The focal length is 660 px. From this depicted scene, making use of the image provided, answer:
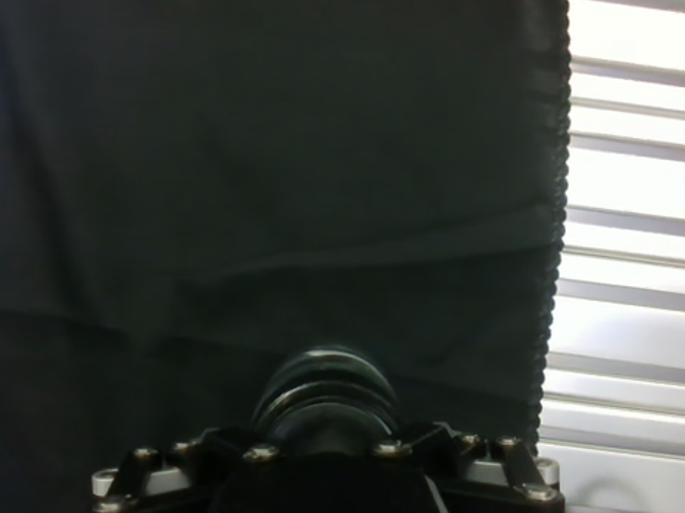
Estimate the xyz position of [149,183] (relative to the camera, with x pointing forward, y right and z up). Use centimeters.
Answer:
(35.0, -10.3, 3.9)

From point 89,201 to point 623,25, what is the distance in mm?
298

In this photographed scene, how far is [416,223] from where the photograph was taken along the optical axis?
351mm

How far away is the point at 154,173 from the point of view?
35.0 cm

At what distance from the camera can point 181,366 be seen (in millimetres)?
353

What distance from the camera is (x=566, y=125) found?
0.350 metres

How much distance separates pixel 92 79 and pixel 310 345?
18.3 cm

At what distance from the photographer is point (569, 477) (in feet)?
1.174

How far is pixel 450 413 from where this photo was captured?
35.4 centimetres

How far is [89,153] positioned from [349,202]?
0.141 meters

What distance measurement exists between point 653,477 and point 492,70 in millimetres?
235

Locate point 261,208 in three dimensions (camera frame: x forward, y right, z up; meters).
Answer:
(0.351, -0.044, 0.026)

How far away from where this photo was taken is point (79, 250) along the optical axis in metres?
0.351

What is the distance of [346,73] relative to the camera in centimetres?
34.8

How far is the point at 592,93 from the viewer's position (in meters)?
0.351

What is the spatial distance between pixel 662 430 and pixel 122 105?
1.107ft

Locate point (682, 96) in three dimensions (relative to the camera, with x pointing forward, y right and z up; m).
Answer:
(0.351, 0.181, 0.085)

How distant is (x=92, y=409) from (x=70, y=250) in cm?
8.6
